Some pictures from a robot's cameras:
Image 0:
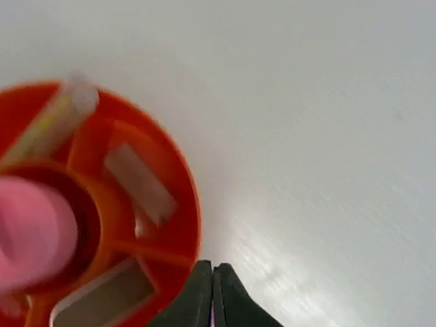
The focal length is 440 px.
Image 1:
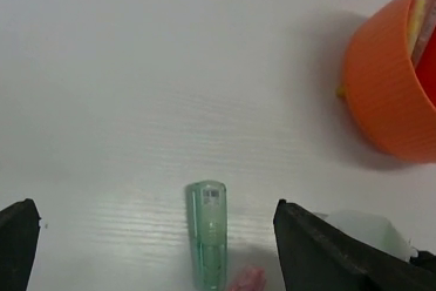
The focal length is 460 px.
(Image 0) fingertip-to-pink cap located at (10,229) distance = 7.5 cm
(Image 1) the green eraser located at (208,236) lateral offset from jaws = Right by 3.1 cm
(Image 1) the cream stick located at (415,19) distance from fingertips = 29.5 cm
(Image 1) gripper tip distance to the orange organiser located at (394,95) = 27.0 cm
